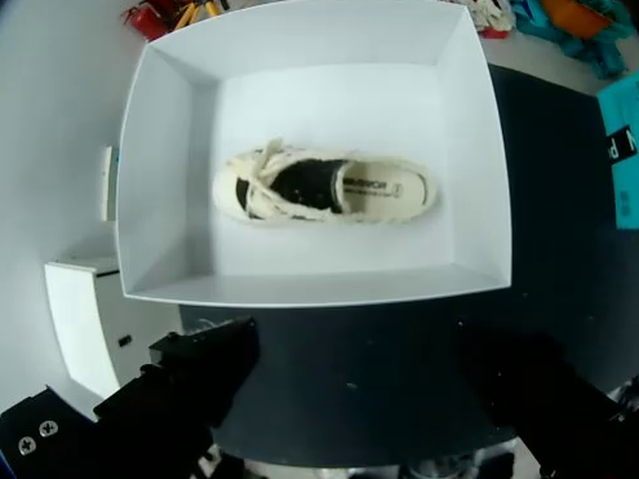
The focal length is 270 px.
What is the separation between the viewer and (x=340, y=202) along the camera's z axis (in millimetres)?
265

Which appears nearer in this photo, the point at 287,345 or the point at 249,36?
the point at 249,36

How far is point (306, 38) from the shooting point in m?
0.268

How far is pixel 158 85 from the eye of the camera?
26.6 centimetres

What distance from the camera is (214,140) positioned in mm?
359

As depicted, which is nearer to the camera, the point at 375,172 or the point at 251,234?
the point at 375,172

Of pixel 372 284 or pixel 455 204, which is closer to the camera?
pixel 372 284

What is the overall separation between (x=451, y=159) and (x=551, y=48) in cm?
178.2

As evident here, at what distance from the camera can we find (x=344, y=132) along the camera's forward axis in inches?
13.22

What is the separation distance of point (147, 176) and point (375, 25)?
31.8 cm

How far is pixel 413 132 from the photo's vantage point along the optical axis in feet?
1.064

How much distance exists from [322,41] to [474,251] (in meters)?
0.310

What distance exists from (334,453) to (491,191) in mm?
464

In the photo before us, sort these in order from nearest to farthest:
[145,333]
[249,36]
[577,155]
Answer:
1. [249,36]
2. [577,155]
3. [145,333]

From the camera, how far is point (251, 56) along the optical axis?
0.986 feet

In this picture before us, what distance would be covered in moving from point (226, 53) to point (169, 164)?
6.50 inches

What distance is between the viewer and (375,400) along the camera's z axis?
35.0cm

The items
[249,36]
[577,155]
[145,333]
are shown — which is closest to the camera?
[249,36]

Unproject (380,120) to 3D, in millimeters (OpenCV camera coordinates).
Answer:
(77, -156, 329)

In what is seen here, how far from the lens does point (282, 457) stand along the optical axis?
14.88 inches

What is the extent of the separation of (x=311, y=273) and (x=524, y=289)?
314mm

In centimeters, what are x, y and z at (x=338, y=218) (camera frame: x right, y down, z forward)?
(1.8, -1.9, 25.5)

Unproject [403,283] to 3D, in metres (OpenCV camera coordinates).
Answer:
(0.081, 0.044, 0.256)
